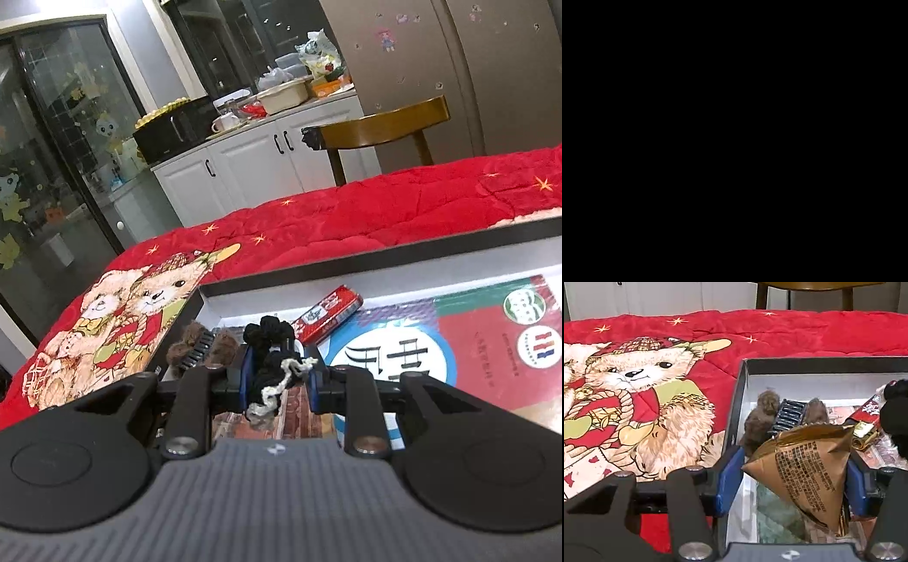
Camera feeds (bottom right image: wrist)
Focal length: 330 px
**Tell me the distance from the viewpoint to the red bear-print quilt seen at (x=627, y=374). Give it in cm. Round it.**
34 centimeters

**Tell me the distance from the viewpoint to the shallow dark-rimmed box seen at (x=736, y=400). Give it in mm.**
219 millimeters

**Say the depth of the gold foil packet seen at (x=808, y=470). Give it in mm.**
127 millimeters

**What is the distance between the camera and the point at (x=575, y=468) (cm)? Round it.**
22 centimeters

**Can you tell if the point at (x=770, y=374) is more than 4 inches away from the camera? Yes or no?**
Yes

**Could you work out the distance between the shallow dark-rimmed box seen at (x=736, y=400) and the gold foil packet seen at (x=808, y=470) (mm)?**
102 millimeters

